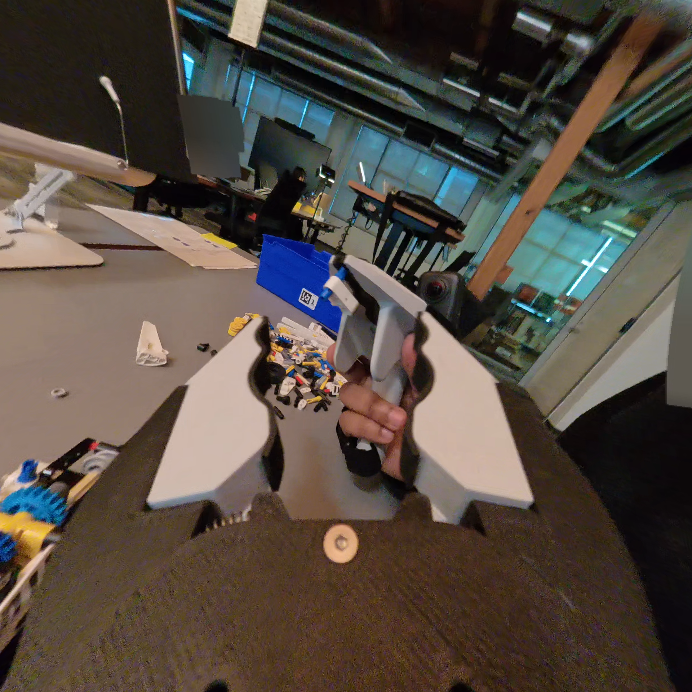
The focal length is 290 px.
Is the distance from the camera to the spot at (465, 332) smaller than the distance from the camera to the spot at (289, 526)? Answer yes or no.
no
From where this photo was taken, how far away is the spot at (492, 106) (inches)? Reply in plain English.
The spot at (492, 106) lies at roughly 142.6 inches from the camera.
What's the straight distance from the spot at (492, 106) over to the spot at (289, 526) (inches)? Reply in plain English.
The vector from the spot at (492, 106) to the spot at (289, 526) has a length of 197.7 inches.
What's the distance to the spot at (110, 344) from the camera position (inches)? Reply in plain English.
The picture puts the spot at (110, 344) at a depth of 11.4 inches.
Depth estimate for the spot at (166, 502), please. Report lengths in inches. Reply in plain English.
The z-distance from the camera to the spot at (166, 502) is 2.4 inches.
What depth would a depth sensor at the camera report for the spot at (682, 629) (inches)? Reply in plain English.
From the look of it, the spot at (682, 629) is 5.8 inches from the camera.
What distance separates the spot at (305, 510) from the camera (inches)? Reply in plain English.
The range from the camera to the spot at (305, 510) is 8.9 inches.
